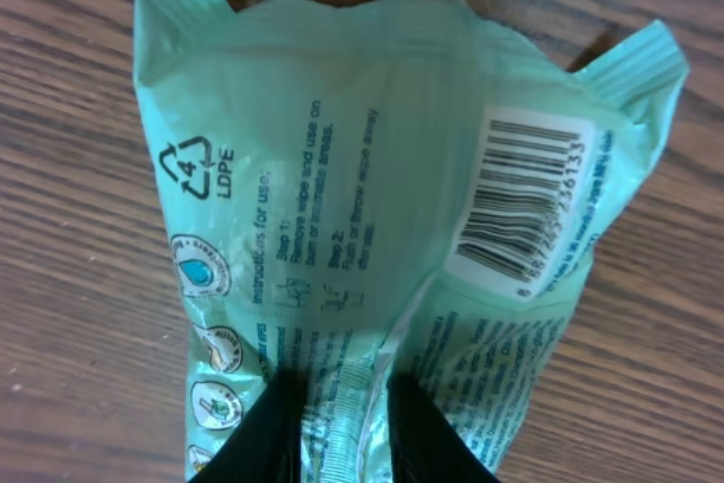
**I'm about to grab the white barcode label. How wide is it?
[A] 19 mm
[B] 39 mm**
A

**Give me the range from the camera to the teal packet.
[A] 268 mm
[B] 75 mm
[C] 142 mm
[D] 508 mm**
B

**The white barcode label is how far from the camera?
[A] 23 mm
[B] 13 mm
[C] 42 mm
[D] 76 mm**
D

